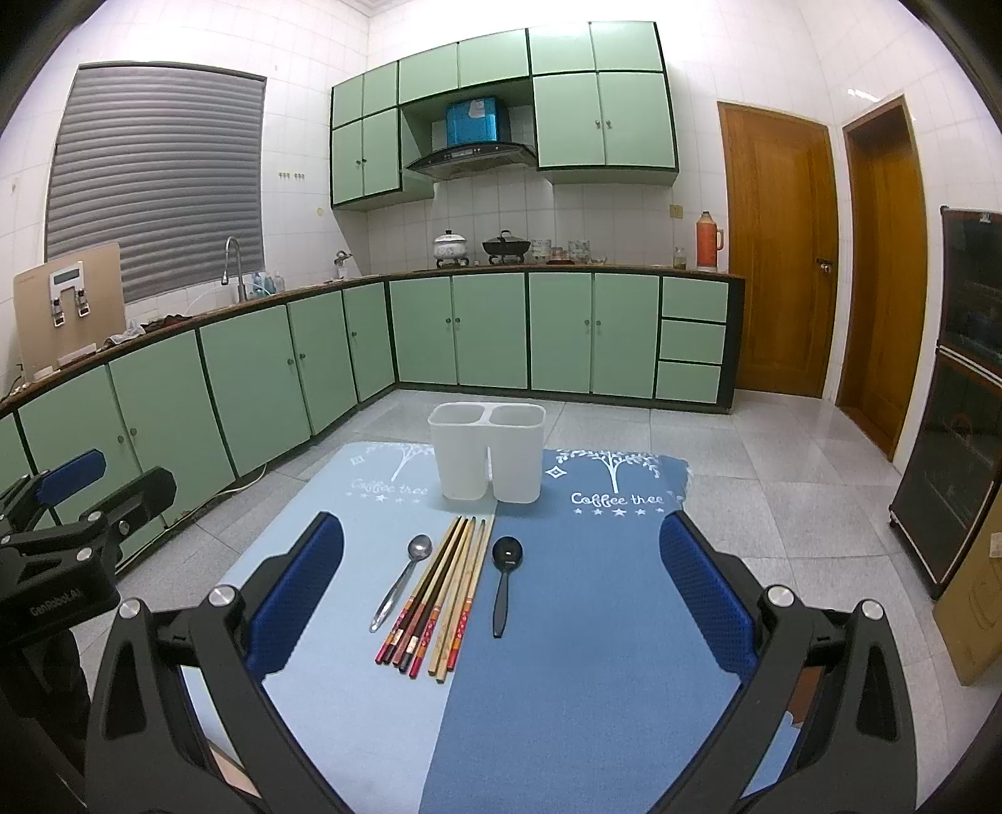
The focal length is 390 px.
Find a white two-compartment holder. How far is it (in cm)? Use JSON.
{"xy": [464, 427], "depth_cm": 48.1}
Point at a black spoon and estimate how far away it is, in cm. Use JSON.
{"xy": [506, 552], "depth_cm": 41.7}
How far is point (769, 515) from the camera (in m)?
1.12
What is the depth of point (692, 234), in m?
2.06
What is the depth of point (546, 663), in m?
0.29
